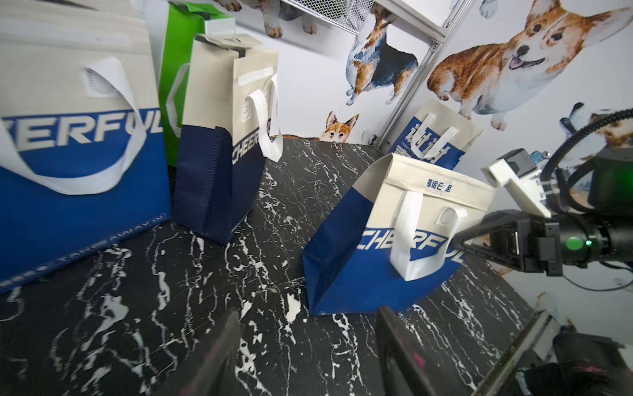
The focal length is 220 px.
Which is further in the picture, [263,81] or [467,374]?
[467,374]

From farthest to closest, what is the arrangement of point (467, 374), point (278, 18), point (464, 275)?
point (464, 275)
point (278, 18)
point (467, 374)

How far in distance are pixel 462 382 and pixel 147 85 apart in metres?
0.622

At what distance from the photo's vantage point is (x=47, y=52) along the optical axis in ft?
0.602

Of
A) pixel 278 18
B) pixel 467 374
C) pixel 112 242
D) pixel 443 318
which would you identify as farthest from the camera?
pixel 278 18

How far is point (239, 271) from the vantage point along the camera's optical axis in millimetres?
357

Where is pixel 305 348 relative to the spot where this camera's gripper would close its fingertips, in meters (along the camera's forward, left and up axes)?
(0.222, 0.006, -0.158)

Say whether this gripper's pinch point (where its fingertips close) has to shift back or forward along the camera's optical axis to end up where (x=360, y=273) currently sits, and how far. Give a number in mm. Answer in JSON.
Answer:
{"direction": "forward", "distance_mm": 205}

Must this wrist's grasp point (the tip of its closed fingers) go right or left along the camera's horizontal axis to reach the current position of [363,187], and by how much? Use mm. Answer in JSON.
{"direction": "right", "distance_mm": 69}

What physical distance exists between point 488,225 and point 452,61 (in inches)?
28.44

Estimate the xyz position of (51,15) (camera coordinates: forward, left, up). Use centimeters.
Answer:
(17.7, 20.8, 13.4)

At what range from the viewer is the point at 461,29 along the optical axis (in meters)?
0.747

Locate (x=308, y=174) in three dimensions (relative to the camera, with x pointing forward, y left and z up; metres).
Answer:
(0.622, 0.005, 0.050)

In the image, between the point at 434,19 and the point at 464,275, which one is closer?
the point at 464,275

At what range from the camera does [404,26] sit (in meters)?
0.691

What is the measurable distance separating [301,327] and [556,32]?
90.2cm

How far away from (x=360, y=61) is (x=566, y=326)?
0.889 m

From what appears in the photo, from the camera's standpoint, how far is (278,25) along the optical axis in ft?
1.742

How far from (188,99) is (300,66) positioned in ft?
1.448

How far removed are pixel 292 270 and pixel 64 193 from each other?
303 millimetres

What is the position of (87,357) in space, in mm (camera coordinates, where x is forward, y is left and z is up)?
(234, 236, -163)

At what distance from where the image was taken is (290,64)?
605 millimetres

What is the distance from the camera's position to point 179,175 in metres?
0.320

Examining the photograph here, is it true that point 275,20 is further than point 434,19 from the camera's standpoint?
No

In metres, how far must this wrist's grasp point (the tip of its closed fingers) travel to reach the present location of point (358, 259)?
0.204

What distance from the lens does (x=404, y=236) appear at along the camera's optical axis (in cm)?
26.9

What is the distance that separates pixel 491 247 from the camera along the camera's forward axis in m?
0.304
